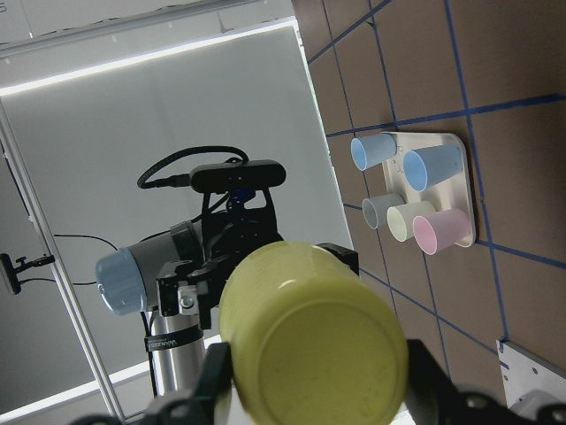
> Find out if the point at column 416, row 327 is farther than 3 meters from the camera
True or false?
false
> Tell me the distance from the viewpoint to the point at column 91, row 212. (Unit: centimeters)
232.0 centimeters
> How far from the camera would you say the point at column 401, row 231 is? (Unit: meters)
0.866 meters
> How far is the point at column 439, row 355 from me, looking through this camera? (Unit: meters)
1.063 meters
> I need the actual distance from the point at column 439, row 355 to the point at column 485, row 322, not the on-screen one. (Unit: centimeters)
28.6 centimeters
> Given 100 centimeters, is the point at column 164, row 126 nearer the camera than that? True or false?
false
